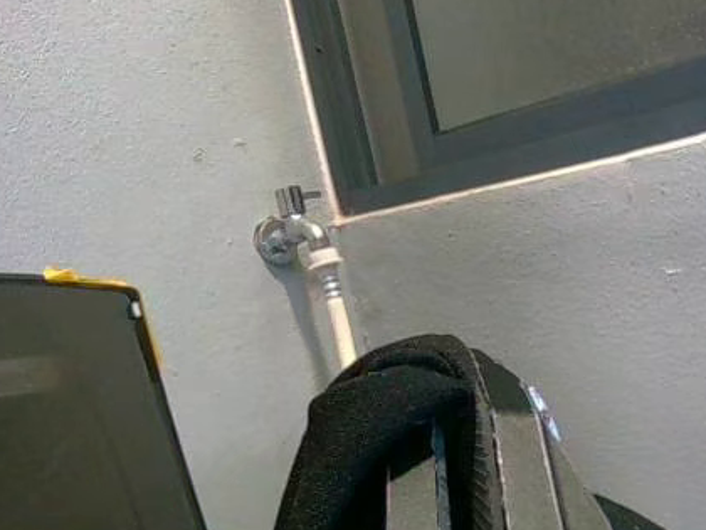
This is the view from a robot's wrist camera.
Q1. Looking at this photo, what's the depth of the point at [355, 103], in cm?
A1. approximately 80.3cm

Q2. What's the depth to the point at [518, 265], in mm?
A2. approximately 668mm

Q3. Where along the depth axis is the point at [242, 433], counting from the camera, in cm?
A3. approximately 67.3cm

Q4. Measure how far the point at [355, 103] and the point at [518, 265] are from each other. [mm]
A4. approximately 281mm

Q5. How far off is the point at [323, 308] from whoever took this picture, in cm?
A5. approximately 72.2cm

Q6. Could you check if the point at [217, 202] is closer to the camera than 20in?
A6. no

